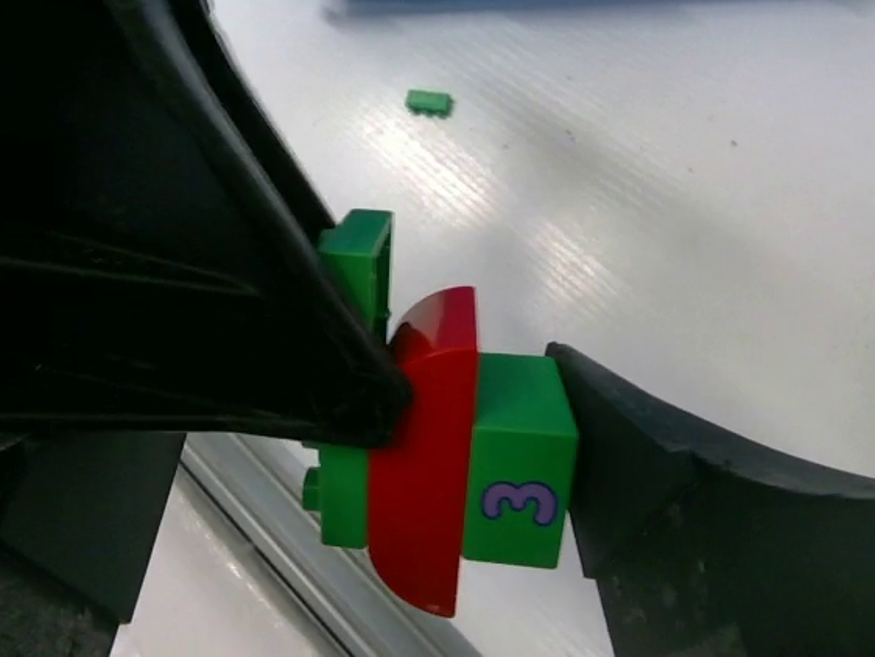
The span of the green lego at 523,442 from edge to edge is 19 mm.
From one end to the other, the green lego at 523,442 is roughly 42 mm.
